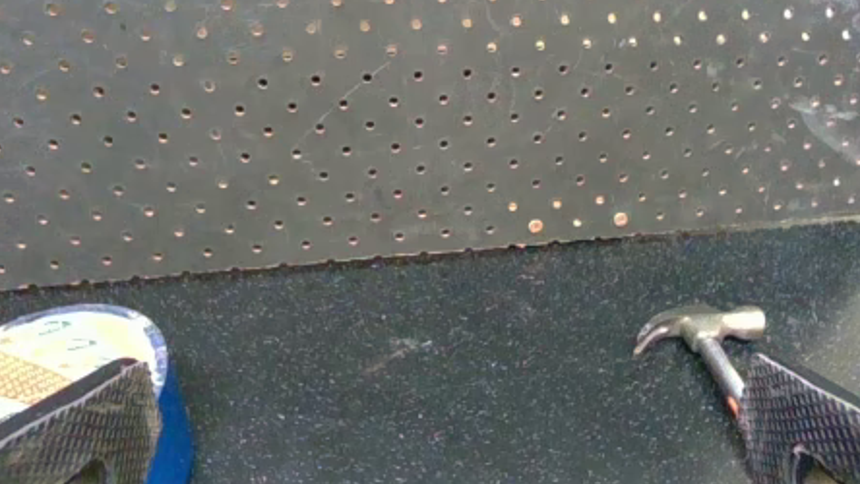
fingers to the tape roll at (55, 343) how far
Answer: Something like 0.215 m.
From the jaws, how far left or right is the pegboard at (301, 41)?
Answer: Just about 0.076 m left.
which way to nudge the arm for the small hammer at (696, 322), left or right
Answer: Going by the photo, right.
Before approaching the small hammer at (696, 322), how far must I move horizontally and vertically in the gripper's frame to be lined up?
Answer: Go 0.114 m right and 0.131 m down.
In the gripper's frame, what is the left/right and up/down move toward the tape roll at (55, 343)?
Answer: Go 0.156 m left and 0.102 m down.
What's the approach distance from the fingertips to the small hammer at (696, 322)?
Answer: Still 0.159 m.
